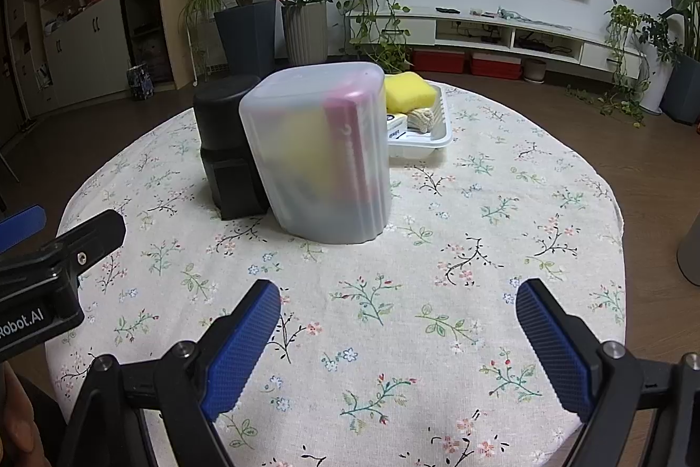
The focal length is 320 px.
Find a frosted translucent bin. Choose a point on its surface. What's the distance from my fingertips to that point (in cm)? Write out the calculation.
Where the fingertips would meet: at (399, 283), depth ≈ 12.9 cm
Frosted translucent bin: at (315, 124), depth ≈ 20.2 cm
Ahead = object depth − fingertip depth = 20.2 − 12.9 = 7.3 cm
Right of the fingertips ≈ -5.4 cm
Down from the fingertips ≈ -8.2 cm
Total distance = √(ahead² + right² + down²) = √(7.3² + (-5.4)² + (-8.2)²) = 12.2 cm
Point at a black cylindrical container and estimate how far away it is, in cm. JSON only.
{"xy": [236, 183], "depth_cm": 26.3}
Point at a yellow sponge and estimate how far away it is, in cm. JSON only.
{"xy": [406, 90], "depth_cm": 38.7}
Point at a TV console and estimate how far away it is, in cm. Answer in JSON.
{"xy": [570, 50], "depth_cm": 180.2}
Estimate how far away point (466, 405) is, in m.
0.156
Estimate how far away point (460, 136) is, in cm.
40.0
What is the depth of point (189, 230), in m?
0.262
